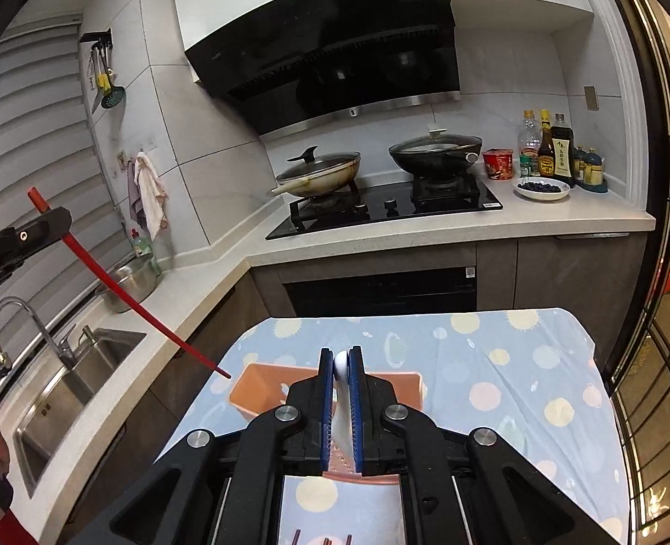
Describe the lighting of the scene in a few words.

Bright, fairly even indoor lighting

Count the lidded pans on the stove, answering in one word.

Two

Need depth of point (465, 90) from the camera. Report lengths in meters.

~0.904 m

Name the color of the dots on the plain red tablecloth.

The tablecloth is light blue, with white, cream and yellowish dots.

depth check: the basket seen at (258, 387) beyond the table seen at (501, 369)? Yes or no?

No

